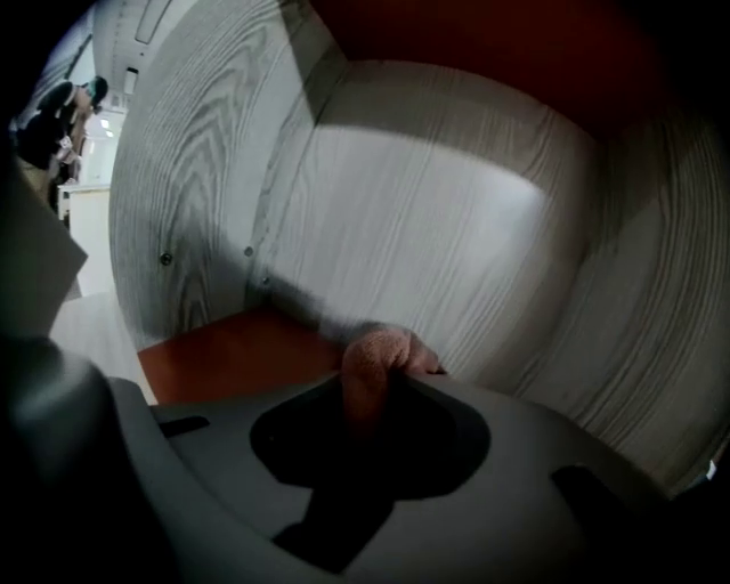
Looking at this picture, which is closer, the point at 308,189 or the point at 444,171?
the point at 444,171

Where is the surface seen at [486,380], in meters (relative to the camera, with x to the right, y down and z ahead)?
(0.102, 0.080, 0.122)

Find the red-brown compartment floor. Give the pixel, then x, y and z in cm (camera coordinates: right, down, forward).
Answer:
[245,355], at (-9.2, 5.0, 10.8)

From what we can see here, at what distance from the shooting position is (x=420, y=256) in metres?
0.121

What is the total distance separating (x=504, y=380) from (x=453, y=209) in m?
0.147

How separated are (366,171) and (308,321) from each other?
0.145 metres

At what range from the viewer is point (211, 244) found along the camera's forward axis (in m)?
0.094

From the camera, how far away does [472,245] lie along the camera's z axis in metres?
0.107

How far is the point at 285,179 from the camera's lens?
12.8cm

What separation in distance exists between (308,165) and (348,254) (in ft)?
0.298

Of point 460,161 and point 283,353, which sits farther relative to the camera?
point 283,353

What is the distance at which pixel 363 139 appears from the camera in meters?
0.113

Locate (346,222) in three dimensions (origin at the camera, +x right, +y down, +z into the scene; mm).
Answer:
(-18, -52, 133)

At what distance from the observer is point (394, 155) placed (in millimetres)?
110

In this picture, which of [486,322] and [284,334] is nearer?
[486,322]

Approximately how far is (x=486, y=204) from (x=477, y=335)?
9.7 centimetres

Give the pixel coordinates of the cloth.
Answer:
(375, 362)

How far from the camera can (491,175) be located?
9.2 cm

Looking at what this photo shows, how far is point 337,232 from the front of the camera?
0.448 feet
